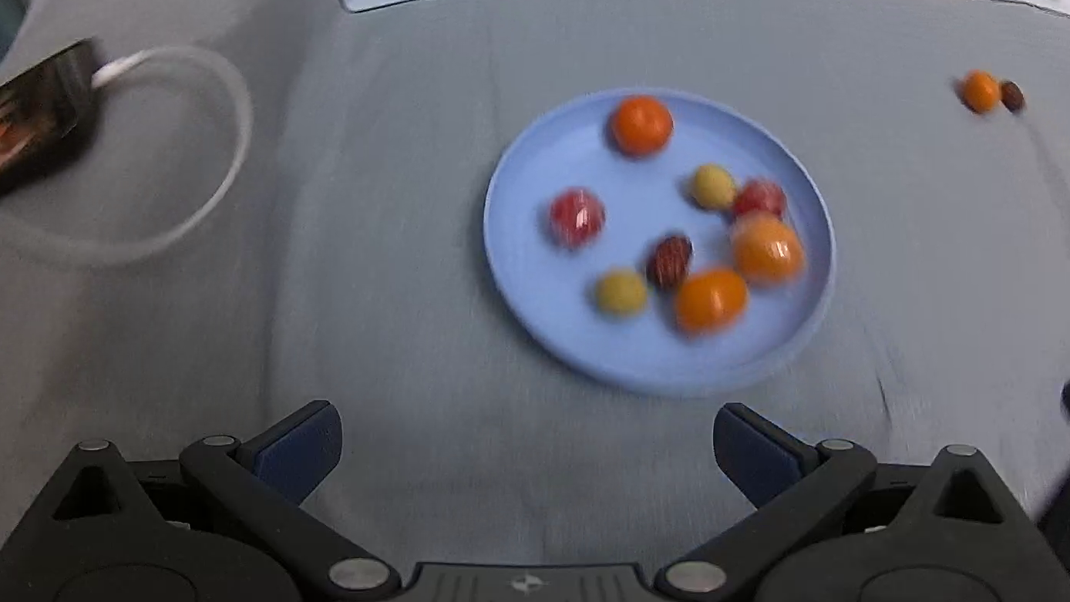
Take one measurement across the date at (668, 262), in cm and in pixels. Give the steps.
Real size ~ 3.2 cm
Edge pixels: (663, 293), (674, 234)
Apparent size = sqrt((674 - 663)**2 + (293 - 234)**2) = 60 px
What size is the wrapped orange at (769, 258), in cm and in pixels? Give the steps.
Real size ~ 4.0 cm
Edge pixels: (758, 211), (776, 285)
Apparent size = sqrt((776 - 758)**2 + (285 - 211)**2) = 76 px
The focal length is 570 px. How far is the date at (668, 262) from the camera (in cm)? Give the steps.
Depth = focal length * real size / apparent size = 570 * 3.2 / 60 = 30.4 cm
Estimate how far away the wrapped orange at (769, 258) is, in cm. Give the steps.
Depth = focal length * real size / apparent size = 570 * 4.0 / 76 = 30.0 cm
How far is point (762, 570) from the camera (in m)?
0.060
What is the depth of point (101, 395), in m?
0.161
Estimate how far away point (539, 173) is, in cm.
33.3
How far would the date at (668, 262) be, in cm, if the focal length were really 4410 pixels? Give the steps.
Depth = focal length * real size / apparent size = 4410 * 3.2 / 60 = 235.2 cm
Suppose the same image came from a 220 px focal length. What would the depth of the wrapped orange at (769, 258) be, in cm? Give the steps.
Depth = focal length * real size / apparent size = 220 * 4.0 / 76 = 11.6 cm
